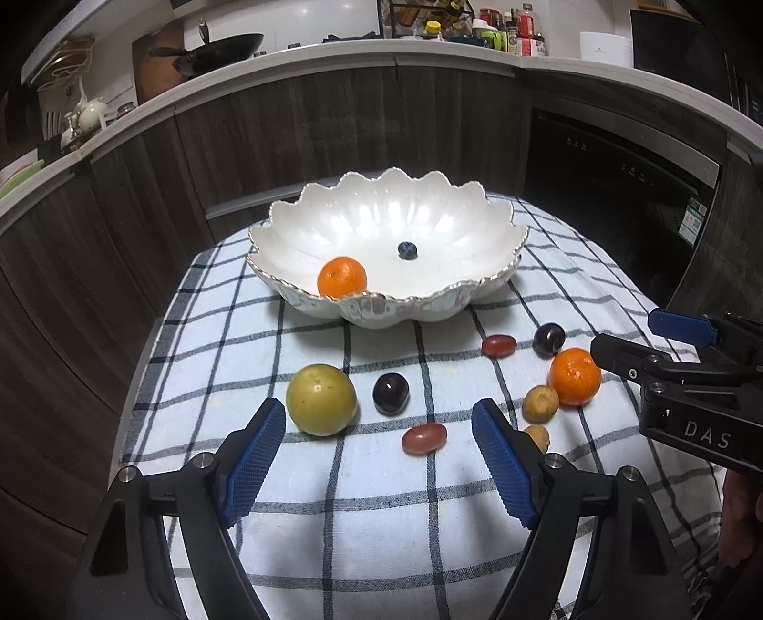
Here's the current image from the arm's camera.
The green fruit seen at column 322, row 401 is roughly 4.6cm across.
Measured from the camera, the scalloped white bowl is 32.8cm away.
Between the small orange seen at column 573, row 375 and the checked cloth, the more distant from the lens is the small orange.
